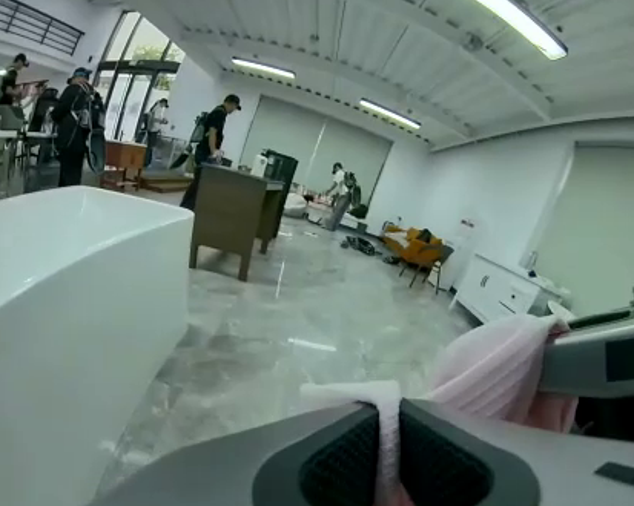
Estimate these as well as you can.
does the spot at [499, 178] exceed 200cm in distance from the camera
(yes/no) Yes
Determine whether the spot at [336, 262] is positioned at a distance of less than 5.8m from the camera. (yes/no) Yes
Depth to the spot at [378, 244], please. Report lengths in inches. The depth is 200.1in.
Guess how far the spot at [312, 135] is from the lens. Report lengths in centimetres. I'd say 509.8cm.
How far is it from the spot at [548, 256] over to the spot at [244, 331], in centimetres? Roughly 304.8cm.
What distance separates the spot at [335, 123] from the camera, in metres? Roughly 4.956m from the viewpoint.
